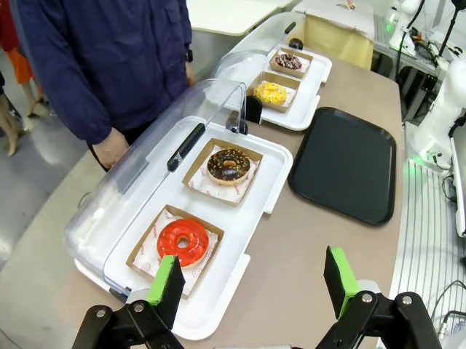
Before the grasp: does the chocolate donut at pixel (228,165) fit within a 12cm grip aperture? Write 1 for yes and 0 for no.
1

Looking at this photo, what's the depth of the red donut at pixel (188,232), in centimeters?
About 47.5cm.

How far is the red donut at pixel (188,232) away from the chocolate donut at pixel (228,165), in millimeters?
About 178mm.

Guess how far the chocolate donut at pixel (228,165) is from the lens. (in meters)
About 0.575m.

